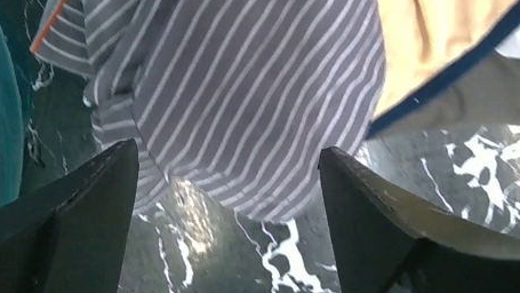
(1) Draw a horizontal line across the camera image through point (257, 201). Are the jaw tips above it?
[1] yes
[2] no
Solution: [1] yes
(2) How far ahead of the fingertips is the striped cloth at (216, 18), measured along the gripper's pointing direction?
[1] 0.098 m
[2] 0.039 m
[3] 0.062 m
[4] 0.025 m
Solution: [4] 0.025 m
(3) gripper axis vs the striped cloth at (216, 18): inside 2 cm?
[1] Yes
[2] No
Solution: [2] No
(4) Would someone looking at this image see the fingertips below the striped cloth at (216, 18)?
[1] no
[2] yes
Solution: [2] yes
